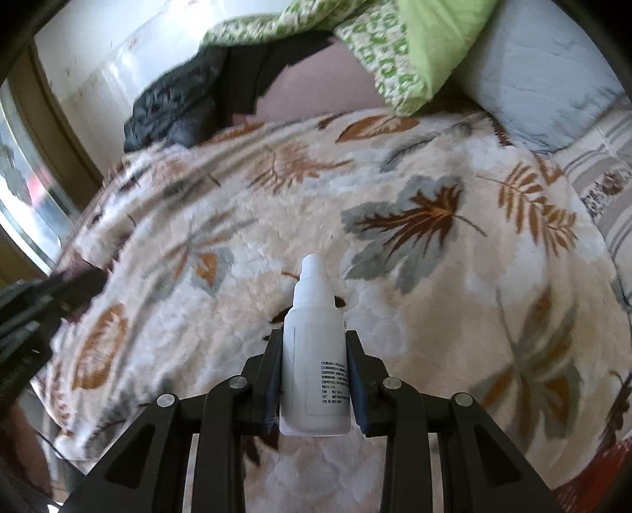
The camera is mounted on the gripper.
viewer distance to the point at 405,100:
31.9 cm
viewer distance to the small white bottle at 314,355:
9.2 cm
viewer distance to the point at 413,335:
15.0 cm
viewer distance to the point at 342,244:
21.6 cm
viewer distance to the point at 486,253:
17.1 cm
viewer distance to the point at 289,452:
12.1 cm
